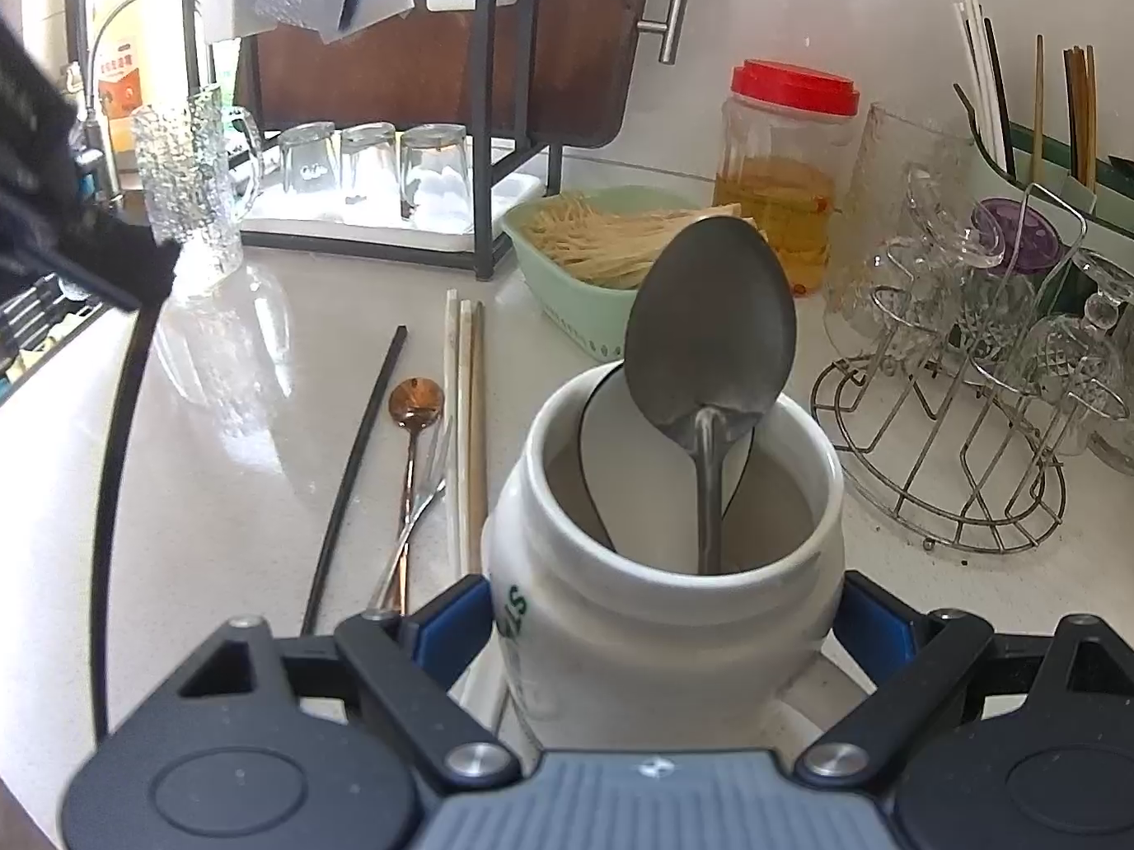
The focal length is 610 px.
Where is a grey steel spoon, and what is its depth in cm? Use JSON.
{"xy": [712, 342], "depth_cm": 10.6}
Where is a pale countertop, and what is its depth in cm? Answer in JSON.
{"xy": [236, 457], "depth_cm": 26.7}
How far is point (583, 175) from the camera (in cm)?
52.9
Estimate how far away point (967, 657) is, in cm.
7.4
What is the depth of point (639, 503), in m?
0.129
